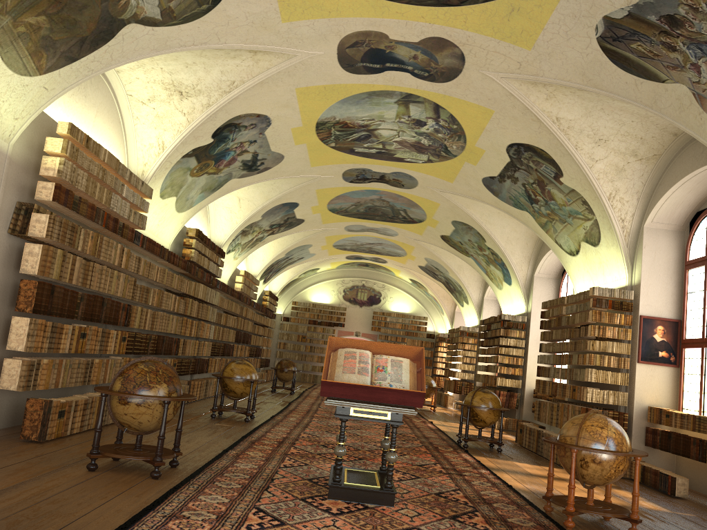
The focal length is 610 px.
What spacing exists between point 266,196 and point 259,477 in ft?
43.6

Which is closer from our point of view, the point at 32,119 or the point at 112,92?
the point at 32,119

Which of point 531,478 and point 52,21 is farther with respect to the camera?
point 531,478

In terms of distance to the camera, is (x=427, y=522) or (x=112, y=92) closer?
(x=427, y=522)

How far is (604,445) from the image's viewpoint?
7.49 meters

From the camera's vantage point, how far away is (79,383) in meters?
10.7

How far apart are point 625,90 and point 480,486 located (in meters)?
6.73

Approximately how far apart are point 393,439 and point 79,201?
641 centimetres

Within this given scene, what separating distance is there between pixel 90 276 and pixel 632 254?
11049 mm

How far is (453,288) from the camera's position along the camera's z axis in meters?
31.0

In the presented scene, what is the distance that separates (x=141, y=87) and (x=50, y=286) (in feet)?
16.1

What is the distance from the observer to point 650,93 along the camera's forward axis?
31.5ft

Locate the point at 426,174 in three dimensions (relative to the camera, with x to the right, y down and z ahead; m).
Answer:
(2.16, -3.06, 18.18)

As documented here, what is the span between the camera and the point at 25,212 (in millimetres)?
9522

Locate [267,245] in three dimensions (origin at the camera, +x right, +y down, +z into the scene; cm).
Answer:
(-396, -147, 2817)

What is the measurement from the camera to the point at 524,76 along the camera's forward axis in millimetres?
11167

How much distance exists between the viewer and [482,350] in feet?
76.4

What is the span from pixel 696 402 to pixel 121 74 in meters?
12.9

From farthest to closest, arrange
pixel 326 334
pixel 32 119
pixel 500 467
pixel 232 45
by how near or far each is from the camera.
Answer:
pixel 326 334 → pixel 500 467 → pixel 232 45 → pixel 32 119

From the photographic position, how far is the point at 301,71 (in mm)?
12193

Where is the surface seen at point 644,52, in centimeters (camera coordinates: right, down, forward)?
(425, -329, 895)

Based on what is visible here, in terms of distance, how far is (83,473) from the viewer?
731cm

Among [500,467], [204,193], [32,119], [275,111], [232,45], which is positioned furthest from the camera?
[204,193]
